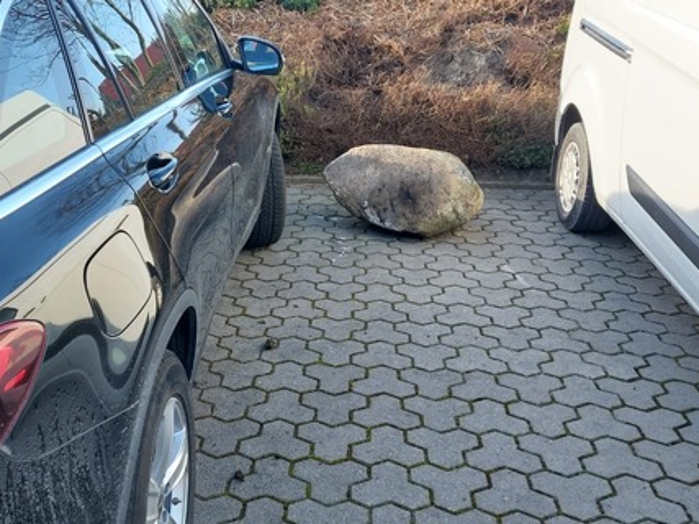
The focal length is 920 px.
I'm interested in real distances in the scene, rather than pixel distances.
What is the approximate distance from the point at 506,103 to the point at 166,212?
4.97 metres

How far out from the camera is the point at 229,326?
4.34 m

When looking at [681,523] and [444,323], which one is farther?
[444,323]

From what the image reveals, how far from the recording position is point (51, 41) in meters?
2.29

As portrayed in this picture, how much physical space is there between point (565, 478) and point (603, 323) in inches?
55.5

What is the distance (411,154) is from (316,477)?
286 cm

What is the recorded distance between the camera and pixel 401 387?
3.81 m

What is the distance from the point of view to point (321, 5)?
8.77 m

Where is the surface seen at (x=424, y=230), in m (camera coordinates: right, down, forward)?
(0.44, -0.19, 5.48)

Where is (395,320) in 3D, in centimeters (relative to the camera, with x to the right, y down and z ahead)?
(22, 28, 445)

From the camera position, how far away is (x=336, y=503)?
305cm

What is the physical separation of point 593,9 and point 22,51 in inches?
155

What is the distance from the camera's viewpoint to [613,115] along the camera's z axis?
481 cm

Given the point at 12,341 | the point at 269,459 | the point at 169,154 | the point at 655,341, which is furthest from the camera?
the point at 655,341

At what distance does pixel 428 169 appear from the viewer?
217 inches

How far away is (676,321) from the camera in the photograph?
14.8 ft

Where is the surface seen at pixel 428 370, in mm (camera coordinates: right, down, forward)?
(335, 466, 3958)

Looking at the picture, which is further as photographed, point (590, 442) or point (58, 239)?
point (590, 442)

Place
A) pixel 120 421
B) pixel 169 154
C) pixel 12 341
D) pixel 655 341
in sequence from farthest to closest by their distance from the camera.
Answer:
pixel 655 341 → pixel 169 154 → pixel 120 421 → pixel 12 341

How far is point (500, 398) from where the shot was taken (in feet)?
12.3

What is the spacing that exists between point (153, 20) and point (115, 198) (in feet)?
4.71

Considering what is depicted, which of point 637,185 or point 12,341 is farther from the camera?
point 637,185

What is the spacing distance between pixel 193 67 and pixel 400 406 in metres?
1.57
